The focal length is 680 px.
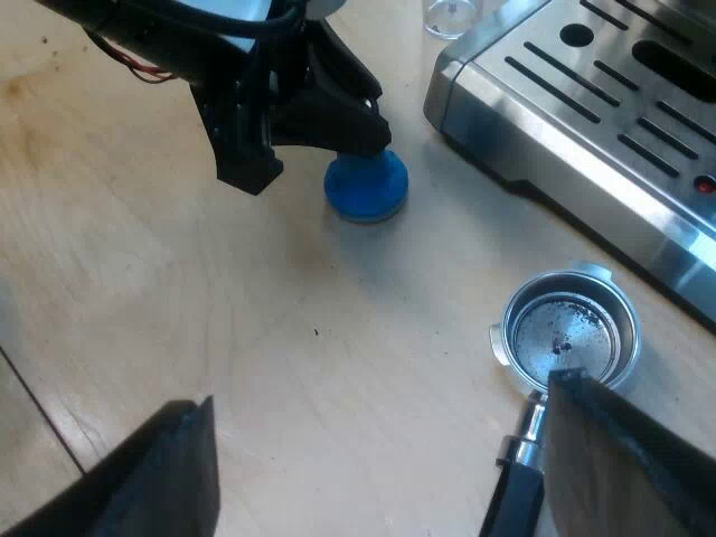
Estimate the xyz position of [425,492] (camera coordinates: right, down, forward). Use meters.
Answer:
(0.028, 0.104, 0.337)

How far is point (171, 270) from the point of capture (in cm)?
40.9

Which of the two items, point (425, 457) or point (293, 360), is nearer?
point (425, 457)

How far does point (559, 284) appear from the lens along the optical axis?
315 mm

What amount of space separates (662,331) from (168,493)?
1.074 ft

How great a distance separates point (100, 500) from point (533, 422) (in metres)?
0.26

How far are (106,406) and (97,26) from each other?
7.95 inches

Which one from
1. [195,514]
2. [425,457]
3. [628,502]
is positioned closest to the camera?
[628,502]

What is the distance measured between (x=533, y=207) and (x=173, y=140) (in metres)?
0.24

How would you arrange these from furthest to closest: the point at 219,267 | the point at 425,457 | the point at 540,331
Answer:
the point at 219,267 → the point at 425,457 → the point at 540,331

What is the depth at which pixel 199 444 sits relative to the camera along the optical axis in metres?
0.11

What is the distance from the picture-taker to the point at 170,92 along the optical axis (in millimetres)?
476

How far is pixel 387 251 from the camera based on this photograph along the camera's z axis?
0.40 metres

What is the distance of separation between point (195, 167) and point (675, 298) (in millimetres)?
299

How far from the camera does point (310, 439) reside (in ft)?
1.16

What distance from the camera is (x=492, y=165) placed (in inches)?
15.79

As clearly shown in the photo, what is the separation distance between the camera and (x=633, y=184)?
0.34 m

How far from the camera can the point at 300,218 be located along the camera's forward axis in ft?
1.37

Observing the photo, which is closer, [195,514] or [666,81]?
[195,514]

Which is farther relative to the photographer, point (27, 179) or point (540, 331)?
point (27, 179)

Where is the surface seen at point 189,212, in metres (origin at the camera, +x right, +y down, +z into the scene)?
(-0.111, -0.043, 0.427)

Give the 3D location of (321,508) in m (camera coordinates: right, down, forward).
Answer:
(-0.023, 0.112, 0.337)

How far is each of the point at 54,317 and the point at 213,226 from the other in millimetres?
105
